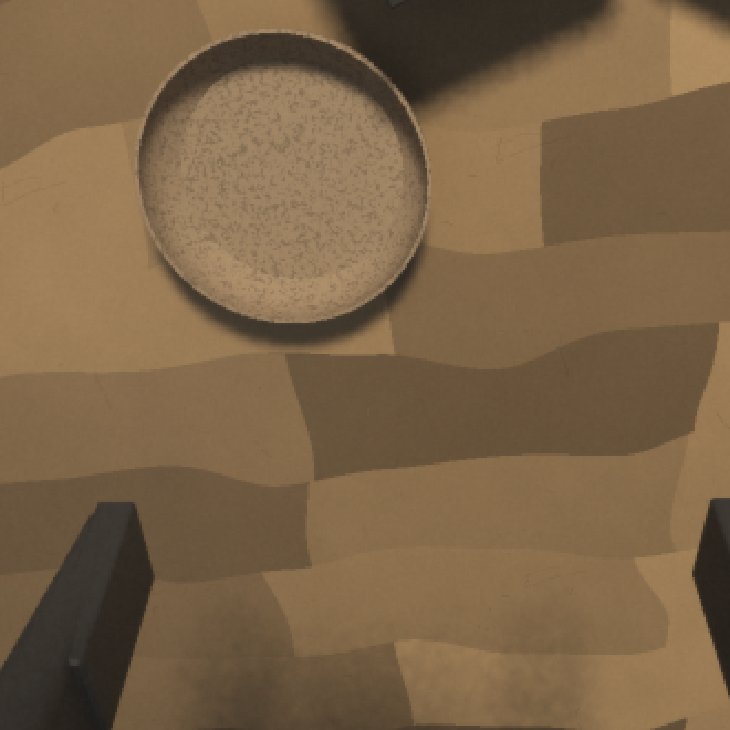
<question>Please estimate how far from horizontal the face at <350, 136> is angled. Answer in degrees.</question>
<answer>0</answer>
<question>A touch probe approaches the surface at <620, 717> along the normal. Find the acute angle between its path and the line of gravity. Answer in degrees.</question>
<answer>0</answer>
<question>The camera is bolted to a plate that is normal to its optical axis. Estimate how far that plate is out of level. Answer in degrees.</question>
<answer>25</answer>
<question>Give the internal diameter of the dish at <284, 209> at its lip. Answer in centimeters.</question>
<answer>8.1</answer>
